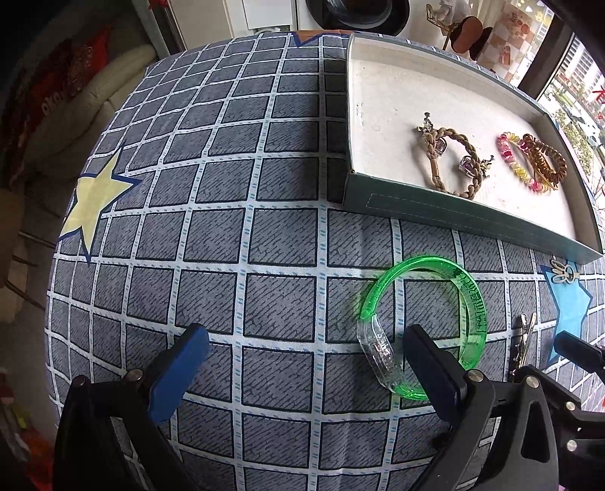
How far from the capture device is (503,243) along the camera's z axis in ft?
0.401

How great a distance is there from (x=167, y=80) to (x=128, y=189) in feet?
0.599

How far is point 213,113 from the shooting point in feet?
0.539

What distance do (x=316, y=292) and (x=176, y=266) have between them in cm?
8.5

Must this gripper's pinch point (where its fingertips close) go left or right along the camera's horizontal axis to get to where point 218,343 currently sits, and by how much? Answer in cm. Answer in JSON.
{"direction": "left", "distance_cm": 4.6}

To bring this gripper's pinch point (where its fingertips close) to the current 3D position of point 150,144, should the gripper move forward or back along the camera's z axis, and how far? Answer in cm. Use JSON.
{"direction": "forward", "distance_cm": 2.9}

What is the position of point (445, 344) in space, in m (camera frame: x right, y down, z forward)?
(0.078, 0.048, 0.107)

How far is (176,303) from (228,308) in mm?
34

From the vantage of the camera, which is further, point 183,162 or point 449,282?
point 183,162

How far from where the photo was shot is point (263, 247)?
0.127 m

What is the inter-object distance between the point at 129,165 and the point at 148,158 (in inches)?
0.92

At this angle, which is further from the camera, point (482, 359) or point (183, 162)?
point (183, 162)

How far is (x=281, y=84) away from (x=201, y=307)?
0.199 meters

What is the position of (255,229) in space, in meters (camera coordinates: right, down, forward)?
(-0.028, -0.016, 0.130)

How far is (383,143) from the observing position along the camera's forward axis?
14.2 centimetres

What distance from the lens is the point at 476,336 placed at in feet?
0.328

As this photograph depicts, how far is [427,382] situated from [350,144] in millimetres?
113

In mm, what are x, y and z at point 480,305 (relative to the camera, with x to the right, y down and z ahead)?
(97, 26, 100)

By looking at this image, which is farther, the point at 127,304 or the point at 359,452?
the point at 127,304

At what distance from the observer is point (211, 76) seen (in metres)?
0.188

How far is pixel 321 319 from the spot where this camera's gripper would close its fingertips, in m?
0.019

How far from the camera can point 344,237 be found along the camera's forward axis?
0.126 meters

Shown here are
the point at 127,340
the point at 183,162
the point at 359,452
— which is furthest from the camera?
the point at 183,162

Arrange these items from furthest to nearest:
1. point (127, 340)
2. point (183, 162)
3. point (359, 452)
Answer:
point (183, 162) → point (127, 340) → point (359, 452)

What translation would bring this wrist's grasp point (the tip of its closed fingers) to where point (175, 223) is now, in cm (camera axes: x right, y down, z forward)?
(-8.4, -5.7, 0.4)

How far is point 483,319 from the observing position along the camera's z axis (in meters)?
0.098

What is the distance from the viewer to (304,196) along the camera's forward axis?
134 millimetres
